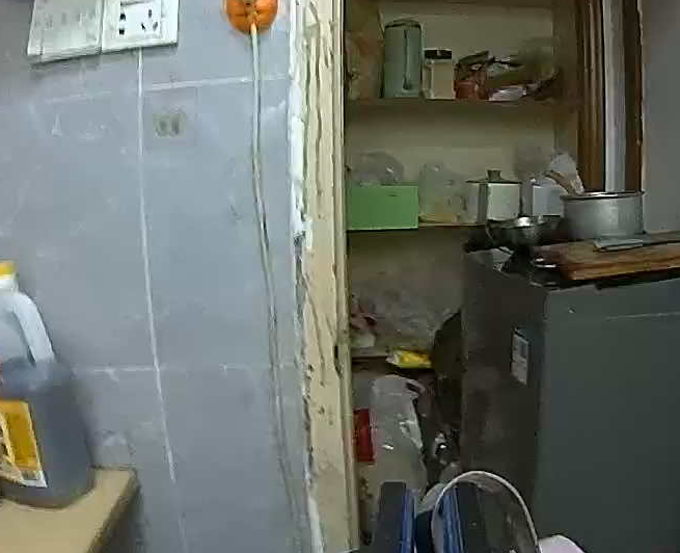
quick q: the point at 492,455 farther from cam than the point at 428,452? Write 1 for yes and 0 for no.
0
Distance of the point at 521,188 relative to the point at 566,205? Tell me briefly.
approx 0.52 m
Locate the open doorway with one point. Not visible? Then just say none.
571,135
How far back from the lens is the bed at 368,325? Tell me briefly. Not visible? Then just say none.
none
